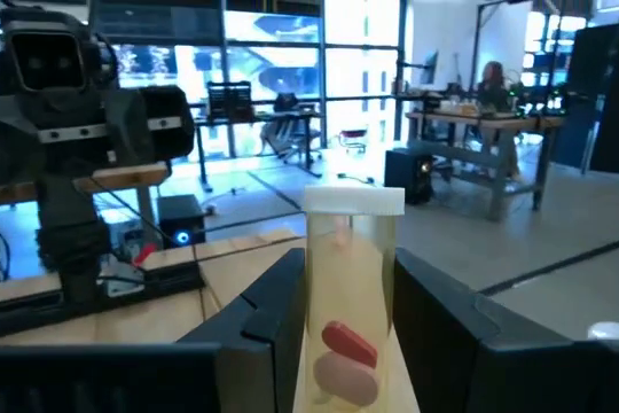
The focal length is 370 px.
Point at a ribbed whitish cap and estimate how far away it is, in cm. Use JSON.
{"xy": [328, 200], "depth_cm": 9.6}
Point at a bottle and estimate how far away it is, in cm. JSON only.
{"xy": [351, 212], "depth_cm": 9.6}
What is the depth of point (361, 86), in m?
4.86
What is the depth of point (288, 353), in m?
0.07
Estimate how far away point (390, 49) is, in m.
4.82
